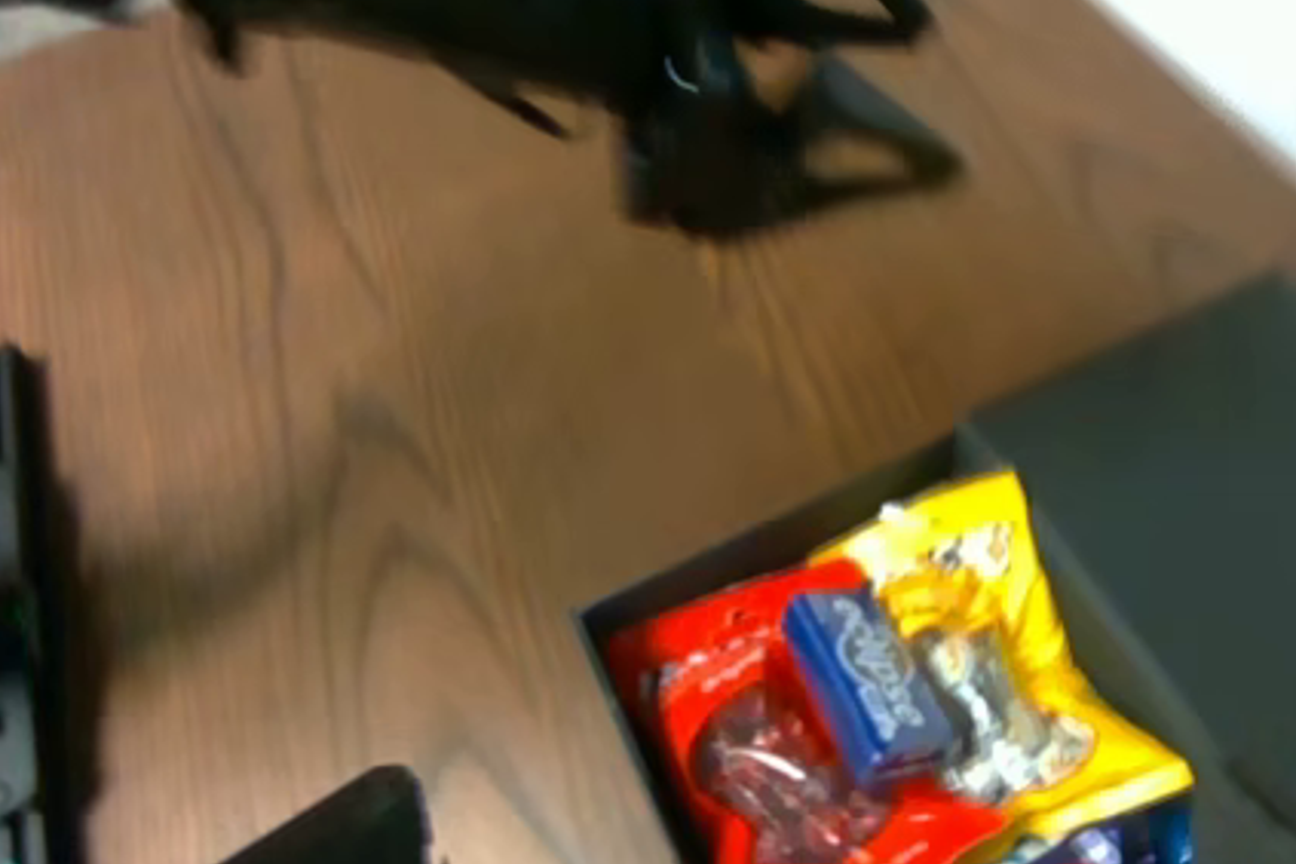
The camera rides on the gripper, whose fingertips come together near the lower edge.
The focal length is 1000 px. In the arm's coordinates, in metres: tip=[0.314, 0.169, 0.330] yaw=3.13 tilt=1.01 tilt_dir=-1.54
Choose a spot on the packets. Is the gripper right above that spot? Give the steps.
Packets: pixel (868, 669)
Going straight down, the gripper lands: below the picture
Offset right in the picture: about 0.009 m
Offset up in the picture: about 0.120 m
Picture right, in the arm's axes = (cos(yaw), sin(yaw)) = (cos(3.13), sin(3.13)) = (-1.000, 0.012)
Picture up, in the arm's axes = (-sin(yaw), cos(yaw)) = (-0.012, -1.000)
Move = offset right * picture right + offset up * picture up = 0.009 * (-1.000, 0.012) + 0.120 * (-0.012, -1.000) = (-0.010, -0.120) m
Goal = tip + move = (0.314, 0.169) + (-0.010, -0.120) = (0.304, 0.049) m
Length of the move = sqrt((-0.010)^2 + (-0.120)^2) = 0.120 m
Lined up (within 0.02 m)? 0.120 >= 0.02, so no
